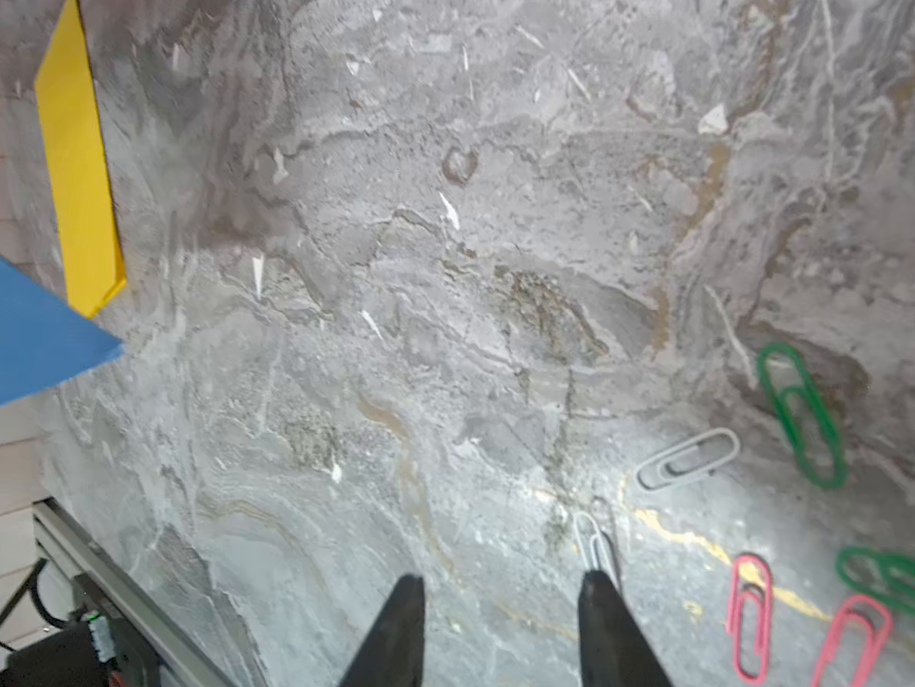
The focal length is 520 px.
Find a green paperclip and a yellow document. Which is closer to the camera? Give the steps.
Green paperclip: pixel (902, 596), depth ≈ 9.9 cm
Yellow document: pixel (66, 82), depth ≈ 40.8 cm
Compare the depths: 9.9 < 40.8
Closer to the camera: green paperclip
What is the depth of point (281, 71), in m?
0.219
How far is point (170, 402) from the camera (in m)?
0.326
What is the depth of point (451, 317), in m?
0.169
